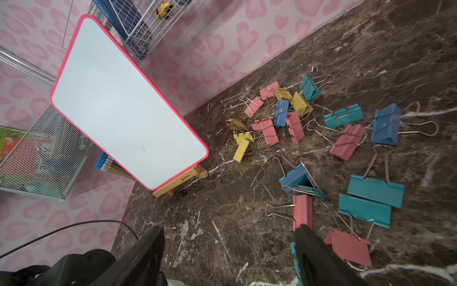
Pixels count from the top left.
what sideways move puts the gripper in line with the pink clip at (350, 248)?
14.3 cm to the right, roughly.
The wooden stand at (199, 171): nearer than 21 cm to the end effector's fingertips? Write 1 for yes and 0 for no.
0
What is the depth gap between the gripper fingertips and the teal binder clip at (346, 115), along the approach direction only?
Close to 19.1 cm.
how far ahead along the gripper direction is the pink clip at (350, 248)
The pink clip at (350, 248) is 5.4 cm ahead.
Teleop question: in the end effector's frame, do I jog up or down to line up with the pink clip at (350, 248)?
In the end effector's frame, the vertical direction toward the pink clip at (350, 248) is down.
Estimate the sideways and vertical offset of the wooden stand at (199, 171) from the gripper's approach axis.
Move 7.5 cm to the left and 15.9 cm down.
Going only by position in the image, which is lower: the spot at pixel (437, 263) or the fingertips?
In the image, the spot at pixel (437, 263) appears lower than the fingertips.
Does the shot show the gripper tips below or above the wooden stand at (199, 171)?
In the shot, the gripper tips are below the wooden stand at (199, 171).
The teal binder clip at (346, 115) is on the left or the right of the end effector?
Right, as far as I can tell.
